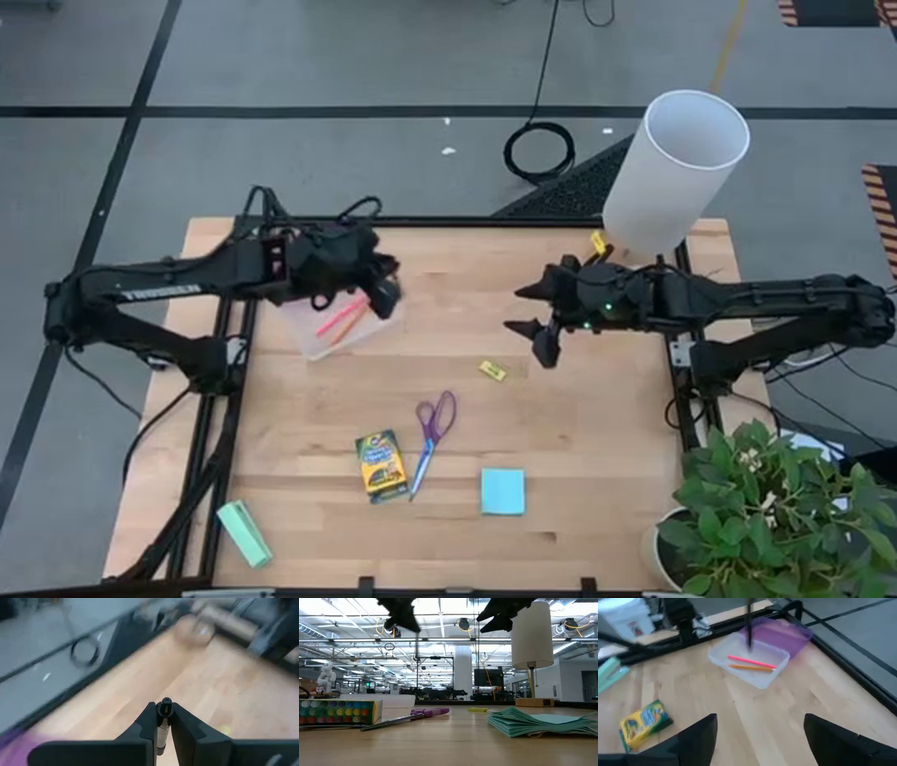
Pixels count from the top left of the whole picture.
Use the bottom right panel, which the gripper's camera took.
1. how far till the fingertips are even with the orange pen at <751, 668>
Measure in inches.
15 in
